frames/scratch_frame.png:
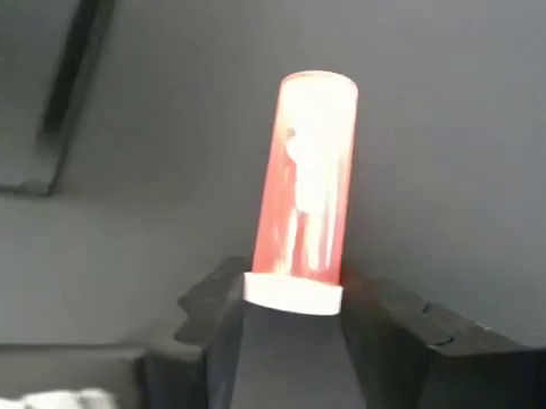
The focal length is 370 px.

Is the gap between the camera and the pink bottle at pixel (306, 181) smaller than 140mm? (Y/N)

Y.

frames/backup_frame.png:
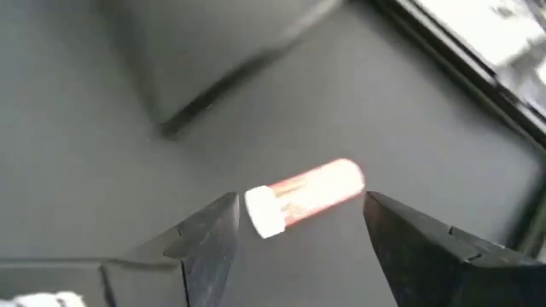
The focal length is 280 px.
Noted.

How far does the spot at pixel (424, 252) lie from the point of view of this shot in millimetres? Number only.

69

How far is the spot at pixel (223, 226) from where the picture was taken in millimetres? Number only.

82

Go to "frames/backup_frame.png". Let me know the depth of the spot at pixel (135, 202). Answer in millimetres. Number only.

150

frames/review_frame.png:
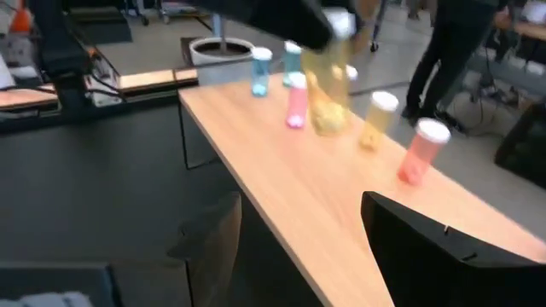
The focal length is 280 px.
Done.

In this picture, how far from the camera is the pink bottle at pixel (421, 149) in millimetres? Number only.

257

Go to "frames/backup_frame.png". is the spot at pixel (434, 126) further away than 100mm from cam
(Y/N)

Y.

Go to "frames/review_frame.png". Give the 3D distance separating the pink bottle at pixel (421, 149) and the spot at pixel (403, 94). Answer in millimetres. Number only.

2781

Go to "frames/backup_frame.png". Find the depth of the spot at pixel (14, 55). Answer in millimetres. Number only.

164

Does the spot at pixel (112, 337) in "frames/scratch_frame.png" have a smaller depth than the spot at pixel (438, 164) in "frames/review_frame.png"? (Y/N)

Y.

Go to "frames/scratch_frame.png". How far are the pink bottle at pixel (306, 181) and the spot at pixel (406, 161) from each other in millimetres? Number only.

33

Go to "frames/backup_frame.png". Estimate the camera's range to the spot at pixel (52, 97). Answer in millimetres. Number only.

160

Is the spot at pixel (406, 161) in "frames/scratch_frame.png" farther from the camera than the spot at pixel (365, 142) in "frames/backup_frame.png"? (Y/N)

N.

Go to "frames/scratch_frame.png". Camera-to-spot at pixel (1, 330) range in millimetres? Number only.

123

